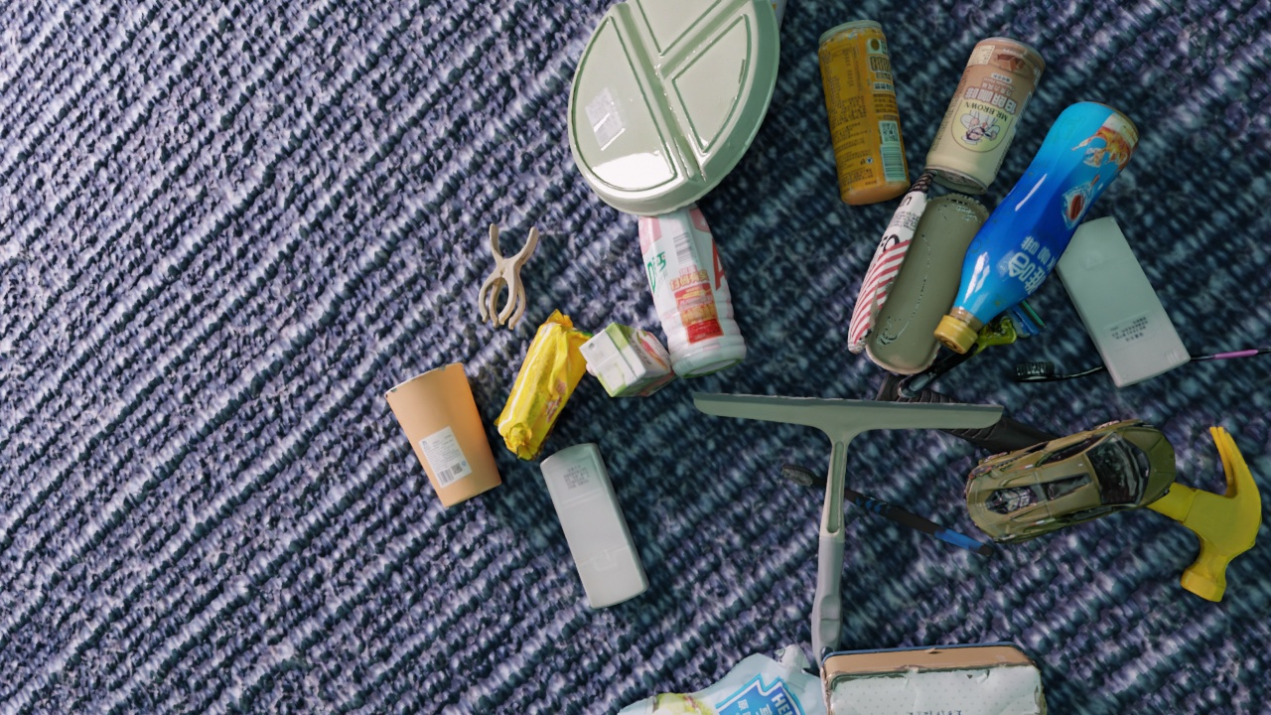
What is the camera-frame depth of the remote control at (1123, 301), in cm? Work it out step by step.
Edges: (1081, 223), (1159, 375)
Physical size across the view ≈ 13.7 cm
Size in pixels = √((1159 - 1081)² + (375 - 223)²) = 171 px
Focal length ≈ 910 px
Depth = focal length · physical size / size in pixels = 910 · 13.7 / 171 = 72.9 cm
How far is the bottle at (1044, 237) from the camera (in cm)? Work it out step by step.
Edges: (1114, 109), (947, 348)
Physical size across the view ≈ 23.3 cm
Size in pixels = √((1114 - 947)² + (348 - 109)²) = 292 px
Depth = focal length · physical size / size in pixels = 910 · 23.3 / 292 = 72.6 cm
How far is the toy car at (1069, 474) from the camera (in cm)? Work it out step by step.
Edges: (967, 510), (1175, 452)
Physical size across the view ≈ 16.7 cm
Size in pixels = √((1175 - 967)² + (510 - 452)²) = 216 px
Depth = focal length · physical size / size in pixels = 910 · 16.7 / 216 = 70.4 cm
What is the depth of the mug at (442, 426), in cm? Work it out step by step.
Edges: (420, 374), (473, 497)
Physical size across the view ≈ 12.6 cm
Size in pixels = √((473 - 420)² + (497 - 374)²) = 134 px
Depth = focal length · physical size / size in pixels = 910 · 12.6 / 134 = 85.6 cm
